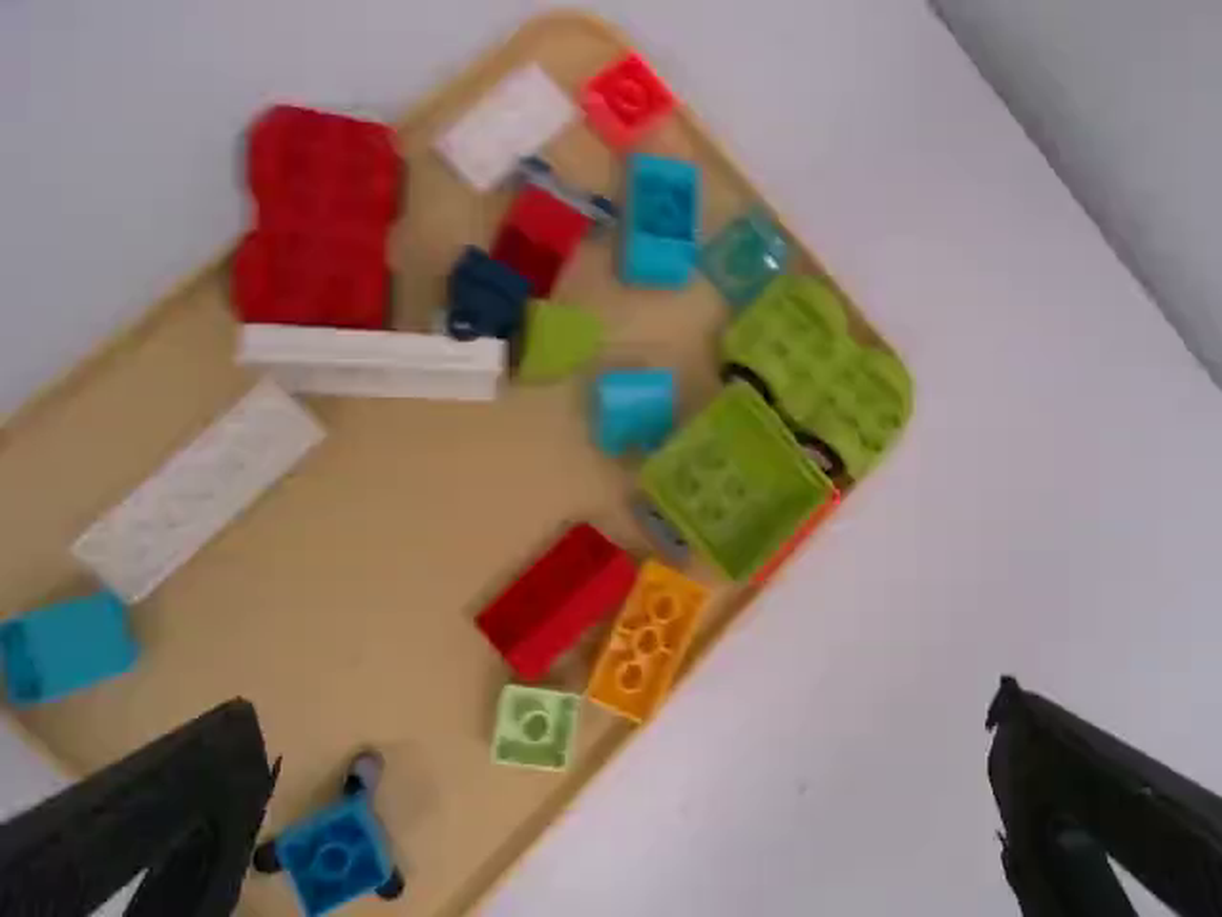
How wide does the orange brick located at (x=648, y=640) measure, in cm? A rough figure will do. Something like 4 cm.
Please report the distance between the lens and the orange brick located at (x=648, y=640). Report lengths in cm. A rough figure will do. That's 32 cm.
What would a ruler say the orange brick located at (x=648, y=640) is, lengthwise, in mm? Roughly 65 mm.
